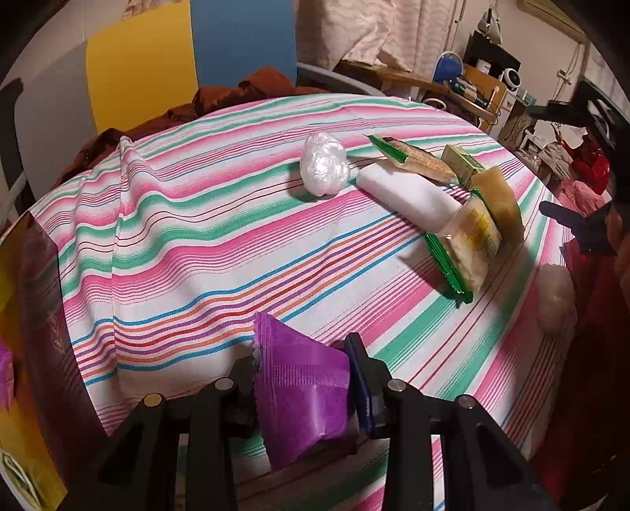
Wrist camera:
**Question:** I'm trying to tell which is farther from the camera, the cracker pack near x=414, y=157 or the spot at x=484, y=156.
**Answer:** the spot at x=484, y=156

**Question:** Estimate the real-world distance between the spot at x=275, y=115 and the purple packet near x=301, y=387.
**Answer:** 349 millimetres

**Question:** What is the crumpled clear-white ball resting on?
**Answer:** The striped tablecloth

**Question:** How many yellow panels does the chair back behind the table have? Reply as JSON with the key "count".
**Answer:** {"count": 1}

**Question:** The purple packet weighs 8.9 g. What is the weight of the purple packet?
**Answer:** The purple packet weighs 8.9 g.

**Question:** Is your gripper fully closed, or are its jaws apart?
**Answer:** My gripper's jaws are apart, with a purple packet between them.

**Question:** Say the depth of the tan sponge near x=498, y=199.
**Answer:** 168 millimetres

